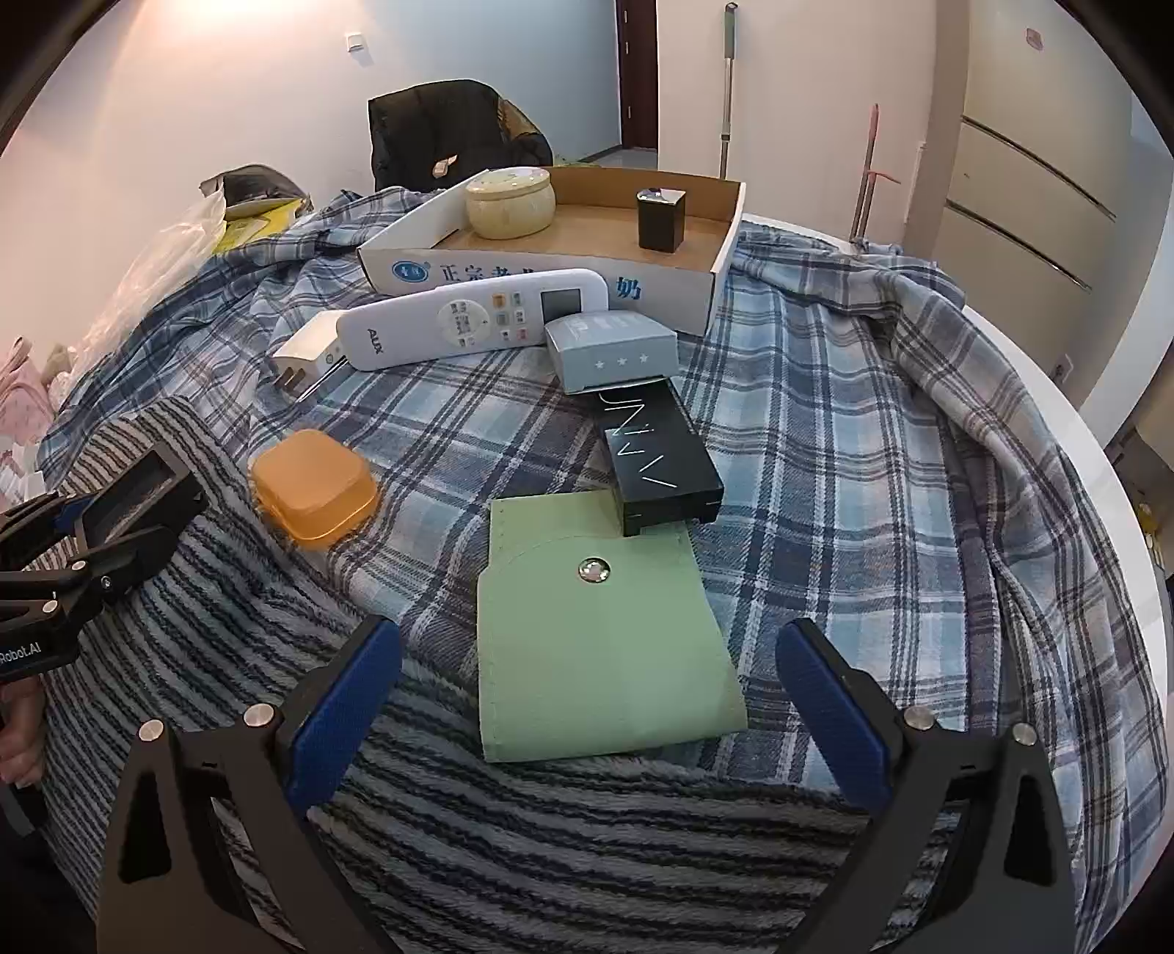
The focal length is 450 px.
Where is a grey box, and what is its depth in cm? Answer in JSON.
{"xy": [601, 349], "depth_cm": 16.5}
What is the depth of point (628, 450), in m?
0.155
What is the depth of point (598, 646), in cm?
12.0
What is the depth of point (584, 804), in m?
0.088
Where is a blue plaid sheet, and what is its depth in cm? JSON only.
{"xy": [907, 505], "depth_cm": 15.6}
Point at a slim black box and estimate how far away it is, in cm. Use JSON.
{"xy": [658, 207], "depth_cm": 26.0}
